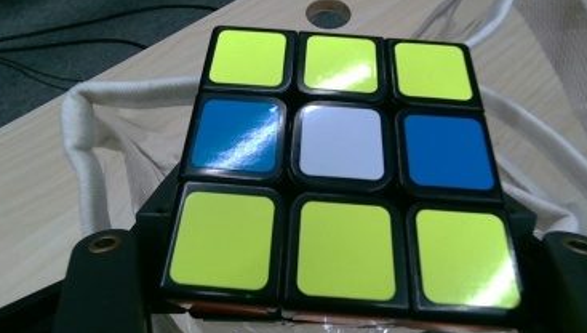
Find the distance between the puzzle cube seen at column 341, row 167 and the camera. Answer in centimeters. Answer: 7.3 centimeters from the camera.
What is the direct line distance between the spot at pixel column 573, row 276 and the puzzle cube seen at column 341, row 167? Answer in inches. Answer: The distance is about 1.7 inches.
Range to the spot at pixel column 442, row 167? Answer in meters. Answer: The camera is 0.074 meters from the spot at pixel column 442, row 167.
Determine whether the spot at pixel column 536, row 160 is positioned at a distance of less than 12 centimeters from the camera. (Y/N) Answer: N
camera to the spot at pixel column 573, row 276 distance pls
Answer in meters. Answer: 0.059 meters from the camera.
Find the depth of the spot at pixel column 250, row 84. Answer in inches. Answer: It's about 3.3 inches away.
